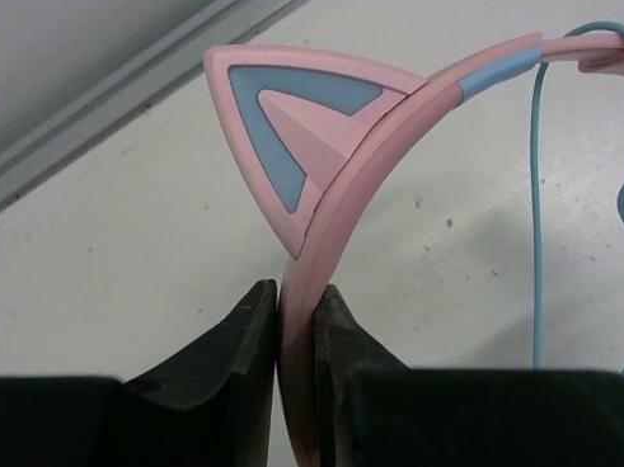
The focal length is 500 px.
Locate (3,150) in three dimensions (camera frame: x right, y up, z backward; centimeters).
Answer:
(-29.0, 7.8, -46.1)

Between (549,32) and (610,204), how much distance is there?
0.427 feet

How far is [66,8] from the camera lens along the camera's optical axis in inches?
14.61

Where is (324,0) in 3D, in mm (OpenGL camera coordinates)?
(10, 184, -389)

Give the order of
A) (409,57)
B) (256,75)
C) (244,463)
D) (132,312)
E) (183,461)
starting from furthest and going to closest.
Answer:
(132,312), (409,57), (256,75), (244,463), (183,461)

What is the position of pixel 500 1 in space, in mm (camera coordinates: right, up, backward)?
(138, 170, -360)

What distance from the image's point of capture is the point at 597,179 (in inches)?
13.24

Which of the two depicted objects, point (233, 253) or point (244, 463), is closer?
point (244, 463)

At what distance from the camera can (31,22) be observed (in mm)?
365

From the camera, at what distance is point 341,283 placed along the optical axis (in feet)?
1.20

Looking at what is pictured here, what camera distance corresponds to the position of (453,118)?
36.0 cm

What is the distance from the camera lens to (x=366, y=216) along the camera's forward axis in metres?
0.37

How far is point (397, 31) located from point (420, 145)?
9.0 centimetres

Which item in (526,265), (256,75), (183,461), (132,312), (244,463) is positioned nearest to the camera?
(183,461)

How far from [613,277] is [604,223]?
0.120 ft

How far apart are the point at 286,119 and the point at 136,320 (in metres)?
0.33

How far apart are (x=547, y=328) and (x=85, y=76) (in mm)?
429

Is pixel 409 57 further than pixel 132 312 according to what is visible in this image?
No

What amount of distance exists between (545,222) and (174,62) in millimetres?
324

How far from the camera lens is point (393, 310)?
14.05 inches

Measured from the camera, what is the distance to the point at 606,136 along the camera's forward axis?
13.29 inches

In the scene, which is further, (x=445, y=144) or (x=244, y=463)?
(x=445, y=144)

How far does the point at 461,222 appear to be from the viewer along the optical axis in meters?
0.35
